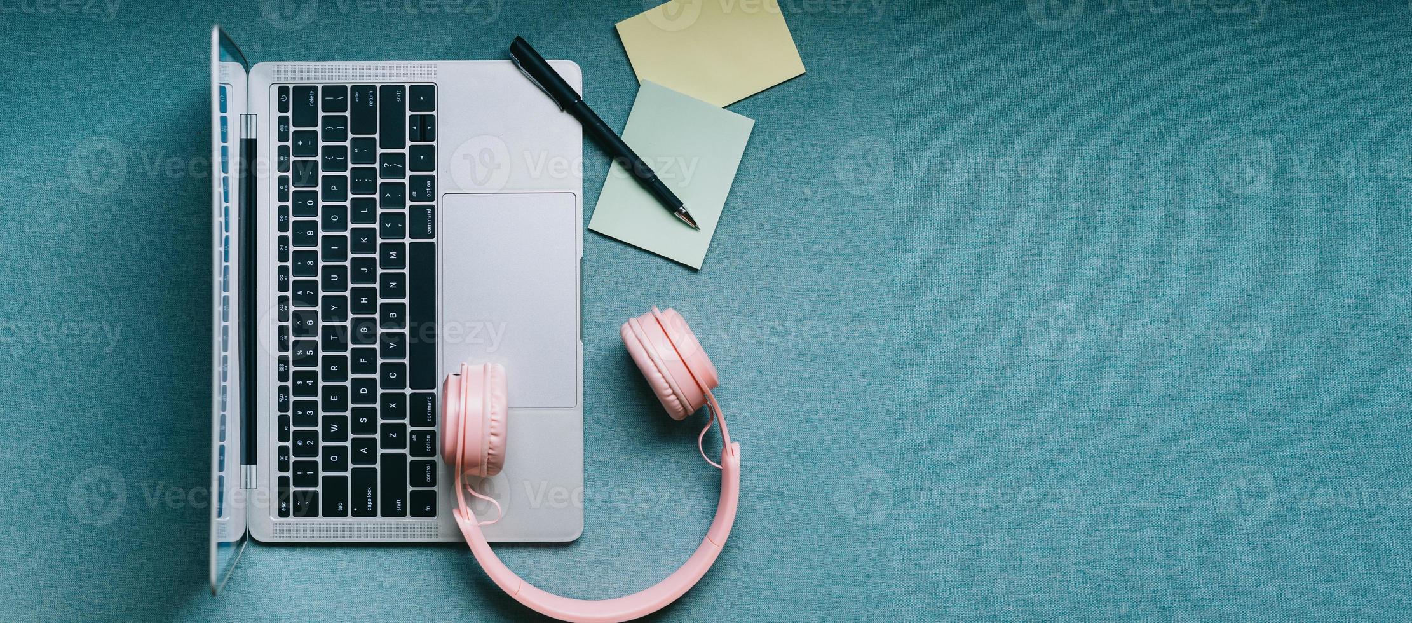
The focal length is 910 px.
I'd like the real length of the laptop keyboard, please. Report lengths in millimetres. Return JSON.
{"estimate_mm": 270}

Tell me the width of the green sticky note seen at (x=679, y=166) in the real world. Report lengths in millimetres. Return JSON.
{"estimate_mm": 75}

Planning a pinch grasp: is the silver laptop narrower than the 200 millimetres finger gap? Return JSON.
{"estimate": false}

The black pen width? Report lengths in millimetres. Return JSON.
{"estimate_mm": 11}

Please, the length of the black keyboard key seen at (x=421, y=315)? Report lengths in millimetres. Return JSON.
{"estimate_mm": 92}

